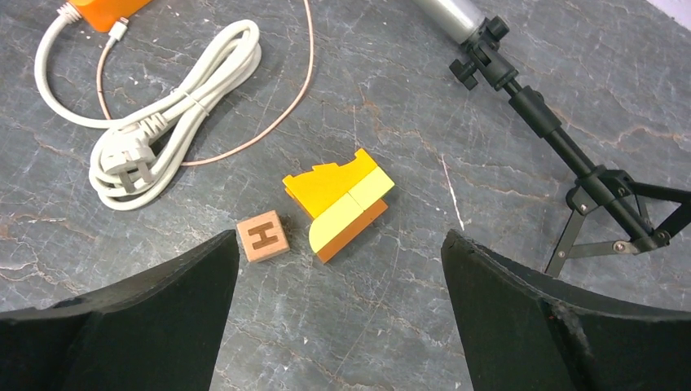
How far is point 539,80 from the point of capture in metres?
0.339

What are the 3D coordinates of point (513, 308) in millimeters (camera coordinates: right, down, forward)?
(42, 28, 87)

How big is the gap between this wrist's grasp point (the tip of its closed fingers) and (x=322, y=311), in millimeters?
145

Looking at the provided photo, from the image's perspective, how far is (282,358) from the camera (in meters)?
0.265

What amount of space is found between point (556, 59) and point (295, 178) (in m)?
0.288

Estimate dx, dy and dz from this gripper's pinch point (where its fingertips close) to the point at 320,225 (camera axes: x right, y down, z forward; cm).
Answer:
(-1.5, 0.4, 10.7)

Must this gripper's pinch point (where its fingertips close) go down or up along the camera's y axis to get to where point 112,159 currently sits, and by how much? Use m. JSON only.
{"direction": "up", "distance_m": 0.043}

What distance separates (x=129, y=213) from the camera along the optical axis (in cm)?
27.7

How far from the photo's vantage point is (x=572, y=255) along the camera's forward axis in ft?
0.899

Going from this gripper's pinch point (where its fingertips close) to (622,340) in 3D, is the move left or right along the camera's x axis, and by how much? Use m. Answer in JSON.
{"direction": "right", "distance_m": 0.044}

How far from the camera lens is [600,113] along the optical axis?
1.108 feet

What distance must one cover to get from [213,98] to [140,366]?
24.3 centimetres

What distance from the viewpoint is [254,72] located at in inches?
12.30

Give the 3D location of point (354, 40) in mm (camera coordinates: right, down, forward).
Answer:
(10, -146, 329)

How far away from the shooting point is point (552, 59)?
1.135 ft

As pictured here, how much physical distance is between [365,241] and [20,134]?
0.291 metres

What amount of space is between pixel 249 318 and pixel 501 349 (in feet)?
0.705

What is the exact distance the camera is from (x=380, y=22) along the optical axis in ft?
1.101

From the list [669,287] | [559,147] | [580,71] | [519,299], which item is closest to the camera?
[519,299]

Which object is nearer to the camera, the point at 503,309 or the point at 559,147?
the point at 503,309

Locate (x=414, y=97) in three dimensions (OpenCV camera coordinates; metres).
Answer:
(0.065, -0.091, 0.322)

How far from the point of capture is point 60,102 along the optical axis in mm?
290

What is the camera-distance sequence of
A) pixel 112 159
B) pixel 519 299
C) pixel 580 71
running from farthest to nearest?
pixel 580 71, pixel 112 159, pixel 519 299

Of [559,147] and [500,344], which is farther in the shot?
[559,147]

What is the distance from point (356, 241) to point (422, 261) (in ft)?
0.187

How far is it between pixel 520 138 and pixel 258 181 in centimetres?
23.9

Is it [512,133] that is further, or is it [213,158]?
[512,133]
